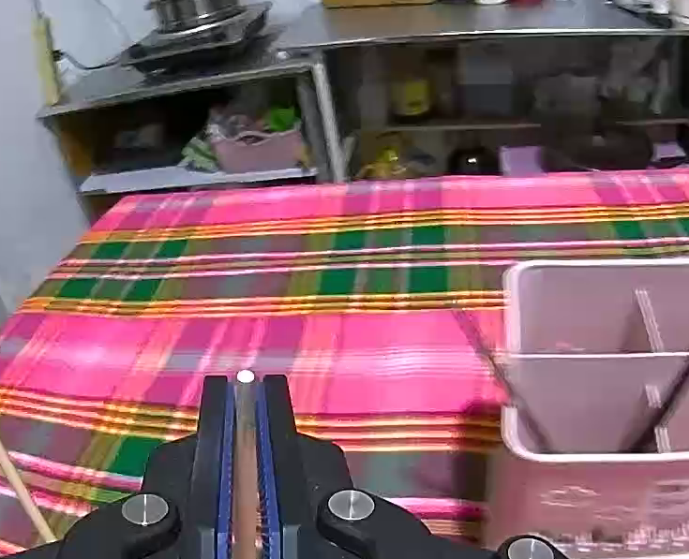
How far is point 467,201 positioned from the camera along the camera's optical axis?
61.1 cm

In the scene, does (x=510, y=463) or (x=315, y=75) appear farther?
(x=315, y=75)

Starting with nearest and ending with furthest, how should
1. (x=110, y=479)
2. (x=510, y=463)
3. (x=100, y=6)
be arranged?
1. (x=510, y=463)
2. (x=110, y=479)
3. (x=100, y=6)

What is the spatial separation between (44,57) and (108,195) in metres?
0.443

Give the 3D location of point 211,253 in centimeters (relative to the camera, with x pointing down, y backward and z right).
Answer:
(-2.7, -59.4, -13.9)

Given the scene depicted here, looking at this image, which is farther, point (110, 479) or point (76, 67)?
point (76, 67)

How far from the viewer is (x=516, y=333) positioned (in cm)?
24.4

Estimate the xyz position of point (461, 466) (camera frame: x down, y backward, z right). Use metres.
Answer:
(0.117, -0.348, 0.077)

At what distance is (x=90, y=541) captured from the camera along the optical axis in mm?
68

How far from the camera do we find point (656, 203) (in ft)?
1.830

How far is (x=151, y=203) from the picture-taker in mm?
718

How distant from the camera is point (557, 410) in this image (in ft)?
0.862

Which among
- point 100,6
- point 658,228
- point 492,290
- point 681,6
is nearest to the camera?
point 492,290

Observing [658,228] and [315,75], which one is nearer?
[658,228]

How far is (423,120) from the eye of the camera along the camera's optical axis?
1577 mm

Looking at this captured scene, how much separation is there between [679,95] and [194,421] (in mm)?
1628

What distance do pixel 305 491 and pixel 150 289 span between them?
19.76 inches

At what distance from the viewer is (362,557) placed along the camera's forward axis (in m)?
0.076

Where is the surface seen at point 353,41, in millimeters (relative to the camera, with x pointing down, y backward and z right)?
(-507, -1168, 33)

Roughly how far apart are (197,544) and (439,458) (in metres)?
0.303

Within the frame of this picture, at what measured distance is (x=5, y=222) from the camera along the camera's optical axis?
126.9 centimetres

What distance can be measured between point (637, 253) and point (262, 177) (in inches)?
40.83

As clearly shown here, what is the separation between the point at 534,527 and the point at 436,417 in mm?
132
